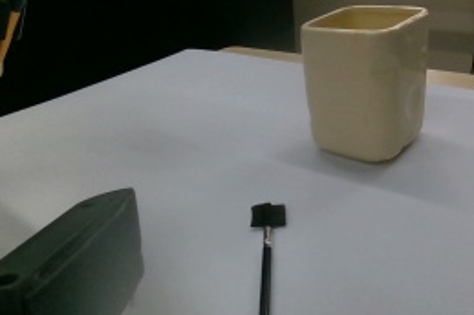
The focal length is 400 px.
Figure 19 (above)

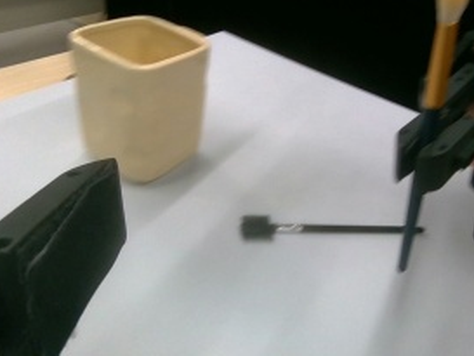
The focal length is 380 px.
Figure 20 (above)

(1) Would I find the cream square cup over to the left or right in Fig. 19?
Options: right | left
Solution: right
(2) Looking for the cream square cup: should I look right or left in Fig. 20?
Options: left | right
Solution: left
